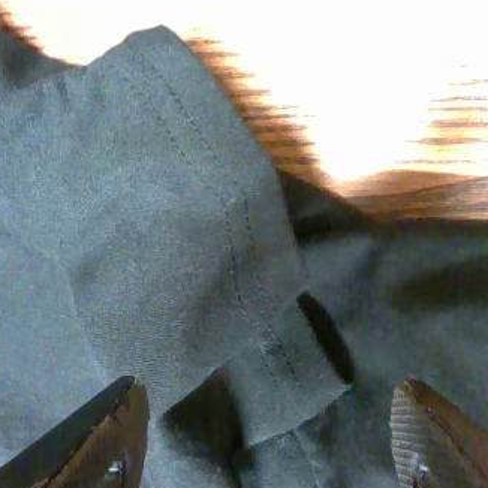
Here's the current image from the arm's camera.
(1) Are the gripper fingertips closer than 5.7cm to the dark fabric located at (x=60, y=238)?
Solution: no
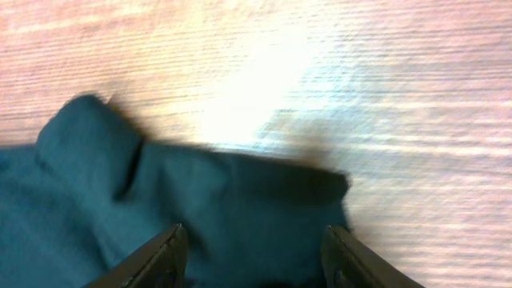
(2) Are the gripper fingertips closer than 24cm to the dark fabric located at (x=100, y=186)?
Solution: yes
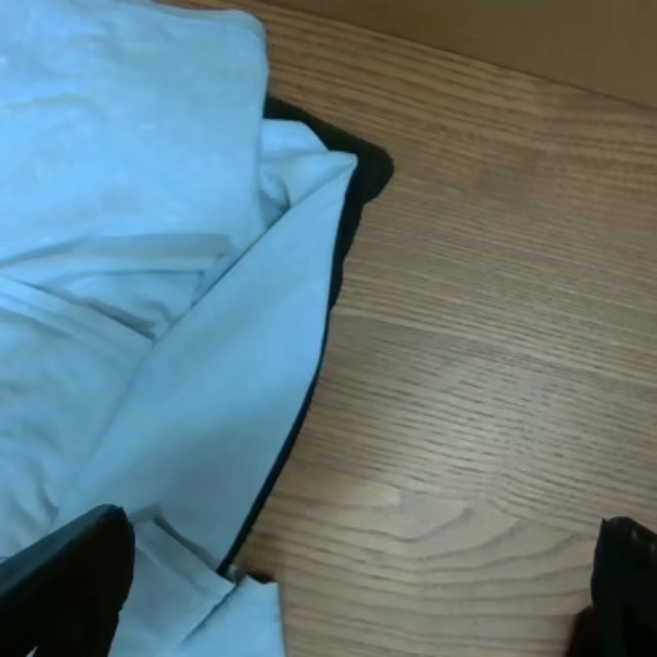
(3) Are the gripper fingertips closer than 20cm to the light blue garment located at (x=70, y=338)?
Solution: no
